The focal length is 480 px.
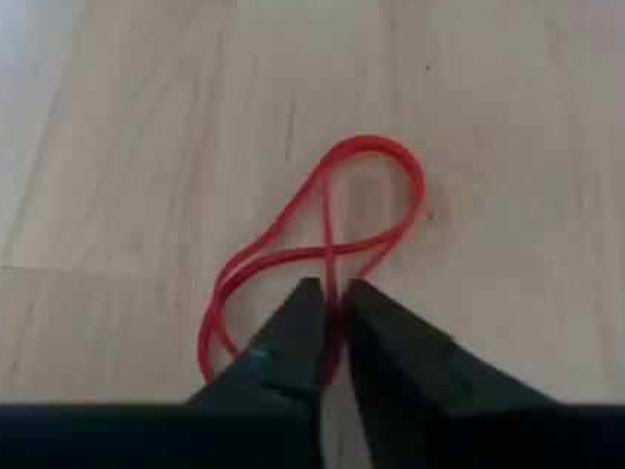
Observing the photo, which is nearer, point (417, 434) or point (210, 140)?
point (417, 434)

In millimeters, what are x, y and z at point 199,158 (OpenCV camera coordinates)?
(-28, -19, 118)

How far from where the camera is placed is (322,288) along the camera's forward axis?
10.6 centimetres

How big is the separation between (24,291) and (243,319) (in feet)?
0.16

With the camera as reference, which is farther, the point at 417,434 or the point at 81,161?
the point at 81,161

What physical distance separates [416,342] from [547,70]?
0.317 feet

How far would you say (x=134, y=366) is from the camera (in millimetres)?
99

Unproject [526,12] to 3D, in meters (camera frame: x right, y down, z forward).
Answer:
(0.061, -0.064, 0.140)

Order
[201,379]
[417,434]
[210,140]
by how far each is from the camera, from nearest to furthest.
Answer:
[417,434]
[201,379]
[210,140]

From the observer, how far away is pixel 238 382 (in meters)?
0.06

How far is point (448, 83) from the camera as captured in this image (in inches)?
5.11

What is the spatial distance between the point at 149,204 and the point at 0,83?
5.7cm

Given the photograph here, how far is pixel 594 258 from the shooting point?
4.46 inches

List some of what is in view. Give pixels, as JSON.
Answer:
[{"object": "red rubber band", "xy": [322, 261]}]

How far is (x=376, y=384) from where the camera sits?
0.08 meters

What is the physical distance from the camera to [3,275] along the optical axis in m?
0.10

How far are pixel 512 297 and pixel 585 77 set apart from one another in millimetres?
68

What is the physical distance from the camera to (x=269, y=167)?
0.386 feet
